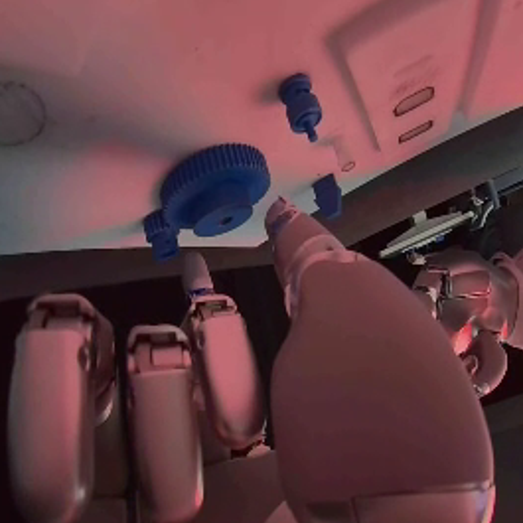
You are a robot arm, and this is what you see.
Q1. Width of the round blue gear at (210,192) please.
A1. 5.5 centimeters

